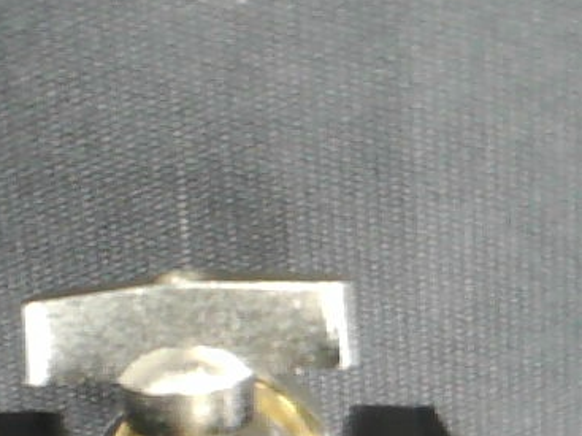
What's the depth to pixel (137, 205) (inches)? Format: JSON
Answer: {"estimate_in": 5.9}
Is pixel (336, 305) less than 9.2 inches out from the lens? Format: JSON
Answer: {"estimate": true}
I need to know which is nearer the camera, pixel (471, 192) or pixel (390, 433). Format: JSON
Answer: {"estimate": "pixel (390, 433)"}
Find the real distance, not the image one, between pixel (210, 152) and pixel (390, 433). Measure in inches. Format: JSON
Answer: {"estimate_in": 2.7}
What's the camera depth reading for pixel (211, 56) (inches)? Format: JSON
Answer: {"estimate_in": 5.8}
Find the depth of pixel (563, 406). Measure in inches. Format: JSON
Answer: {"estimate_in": 6.5}
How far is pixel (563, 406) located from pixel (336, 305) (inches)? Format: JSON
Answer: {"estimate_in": 3.1}
